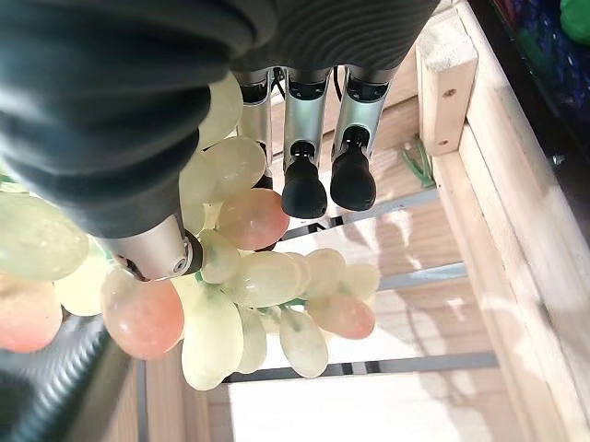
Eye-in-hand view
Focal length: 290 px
Prompt: Find the depth of the point at x=322, y=73. [centimetres]
Response: 10.5

Prompt: Who's closer to the camera, the point at x=380, y=310 or the point at x=345, y=142?
Response: point at x=345, y=142

Prompt: depth check: the point at x=564, y=341 vs the point at x=148, y=245, which is farther
Response: point at x=564, y=341

Prompt: Depth estimate for the point at x=300, y=98, please. [centimetres]
Response: 11.5

Prompt: Say the depth of the point at x=550, y=340. [centimetres]
Response: 17.6

